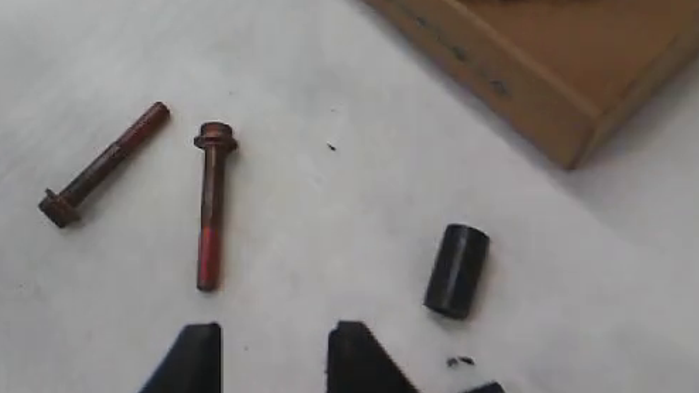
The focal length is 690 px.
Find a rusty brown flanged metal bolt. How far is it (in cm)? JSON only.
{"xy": [60, 207], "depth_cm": 30.8}
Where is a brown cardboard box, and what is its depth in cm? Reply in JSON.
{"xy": [563, 61], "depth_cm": 30.9}
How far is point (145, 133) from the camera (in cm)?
32.5
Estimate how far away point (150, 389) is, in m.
0.087
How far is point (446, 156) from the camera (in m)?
0.302
